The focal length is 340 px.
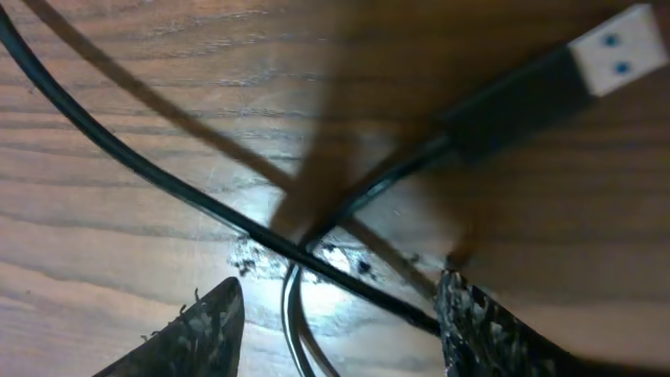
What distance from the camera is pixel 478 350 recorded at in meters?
0.067

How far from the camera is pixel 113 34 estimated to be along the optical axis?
9.1 cm

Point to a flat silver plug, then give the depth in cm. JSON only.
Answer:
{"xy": [613, 52], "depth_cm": 7.0}

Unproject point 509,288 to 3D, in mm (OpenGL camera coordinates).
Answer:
(51, -29, -97)

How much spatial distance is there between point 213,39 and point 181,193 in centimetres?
4.7

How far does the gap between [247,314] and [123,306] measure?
56mm

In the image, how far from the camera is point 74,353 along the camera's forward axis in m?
0.157

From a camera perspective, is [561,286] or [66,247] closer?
[561,286]

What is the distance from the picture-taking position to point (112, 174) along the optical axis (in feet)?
0.362

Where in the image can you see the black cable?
(157, 172)

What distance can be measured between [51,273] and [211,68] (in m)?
0.117

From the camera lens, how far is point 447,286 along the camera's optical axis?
0.089m

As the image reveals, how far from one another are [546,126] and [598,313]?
5.9 centimetres

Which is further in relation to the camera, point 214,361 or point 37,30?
point 37,30

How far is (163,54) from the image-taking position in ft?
0.298

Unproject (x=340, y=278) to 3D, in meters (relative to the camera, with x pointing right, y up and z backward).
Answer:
(0.003, -0.028, -0.106)

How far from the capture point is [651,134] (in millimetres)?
75

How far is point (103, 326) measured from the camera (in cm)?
14.4
